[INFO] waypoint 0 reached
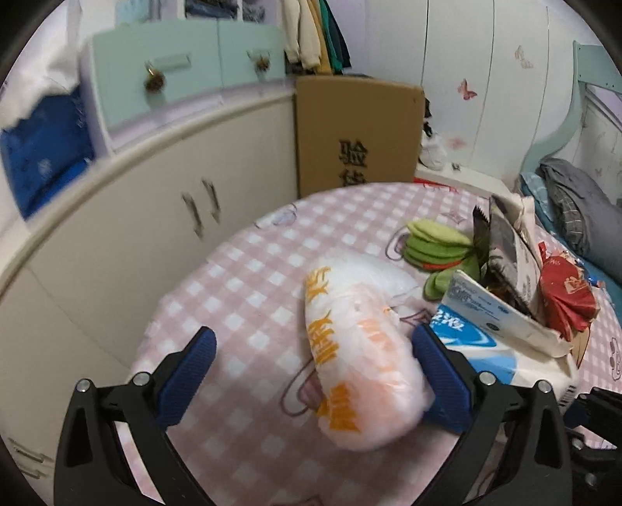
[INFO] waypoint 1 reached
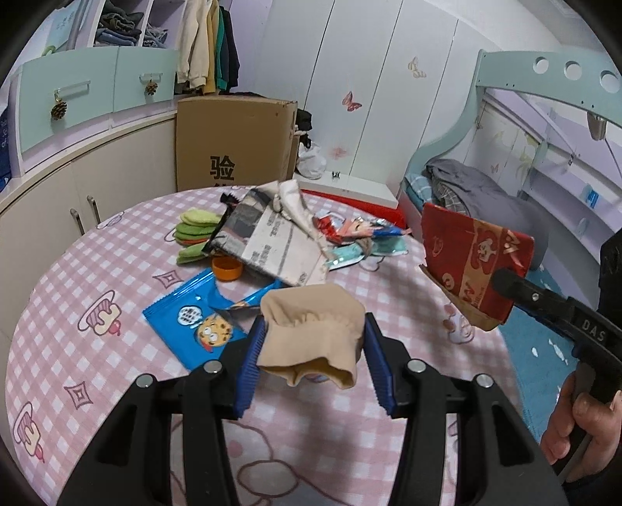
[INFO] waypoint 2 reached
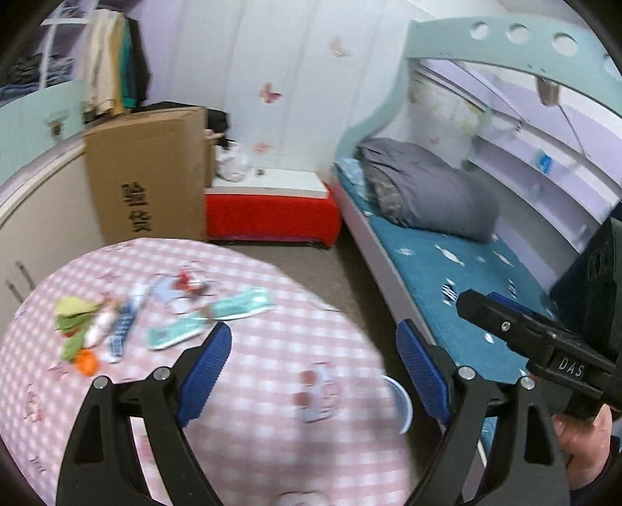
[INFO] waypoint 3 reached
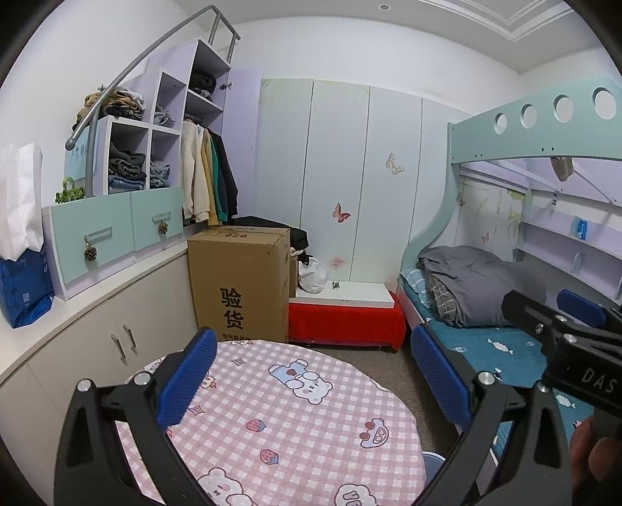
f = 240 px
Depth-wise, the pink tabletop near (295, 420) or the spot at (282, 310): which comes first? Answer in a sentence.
The pink tabletop near (295, 420) and the spot at (282, 310) differ in depth, and the closer of them is the pink tabletop near (295, 420).
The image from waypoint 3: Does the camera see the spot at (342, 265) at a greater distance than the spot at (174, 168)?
Yes
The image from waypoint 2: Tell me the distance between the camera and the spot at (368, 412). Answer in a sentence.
The distance from the camera to the spot at (368, 412) is 20.3 centimetres.
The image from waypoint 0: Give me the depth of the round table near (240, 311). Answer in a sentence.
The distance between the lens and the round table near (240, 311) is 16.4 centimetres.
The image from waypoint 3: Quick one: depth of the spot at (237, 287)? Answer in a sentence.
Seen from the camera, the spot at (237, 287) lies at a depth of 105.3 centimetres.
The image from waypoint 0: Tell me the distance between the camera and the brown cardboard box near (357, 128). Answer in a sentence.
The brown cardboard box near (357, 128) appears at a camera distance of 71.8 centimetres.
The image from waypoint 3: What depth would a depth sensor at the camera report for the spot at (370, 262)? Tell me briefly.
The spot at (370, 262) is at a depth of 173.9 centimetres.
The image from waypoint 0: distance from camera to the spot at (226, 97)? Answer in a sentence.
The spot at (226, 97) lies at roughly 56.6 centimetres from the camera.
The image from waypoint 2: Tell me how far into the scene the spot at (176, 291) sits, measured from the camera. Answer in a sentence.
The spot at (176, 291) lies at roughly 26.8 centimetres from the camera.
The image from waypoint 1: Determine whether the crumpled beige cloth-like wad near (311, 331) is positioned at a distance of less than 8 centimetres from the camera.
No
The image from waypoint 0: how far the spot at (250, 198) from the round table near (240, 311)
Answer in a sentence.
The actual distance between the spot at (250, 198) and the round table near (240, 311) is close to 59.8 centimetres.
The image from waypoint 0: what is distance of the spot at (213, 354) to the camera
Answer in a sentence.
The spot at (213, 354) has a depth from the camera of 10.9 centimetres.
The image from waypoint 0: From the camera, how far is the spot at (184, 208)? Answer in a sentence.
The camera is separated from the spot at (184, 208) by 46.2 centimetres.
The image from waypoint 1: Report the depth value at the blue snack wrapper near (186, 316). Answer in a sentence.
The z-distance from the camera to the blue snack wrapper near (186, 316) is 15.8 centimetres.
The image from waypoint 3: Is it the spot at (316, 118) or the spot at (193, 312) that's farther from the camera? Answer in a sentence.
Comparing how far the spot at (316, 118) and the spot at (193, 312) are from the camera, the farther is the spot at (316, 118).
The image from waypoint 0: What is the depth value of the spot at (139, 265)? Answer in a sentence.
From the lens, the spot at (139, 265) is about 38.1 centimetres away.
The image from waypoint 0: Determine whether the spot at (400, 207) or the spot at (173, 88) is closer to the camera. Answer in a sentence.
In the depth comparison of the spot at (400, 207) and the spot at (173, 88), the closer one is the spot at (400, 207).
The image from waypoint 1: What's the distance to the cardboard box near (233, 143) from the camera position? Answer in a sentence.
The camera's distance to the cardboard box near (233, 143) comes out to 77.5 centimetres.
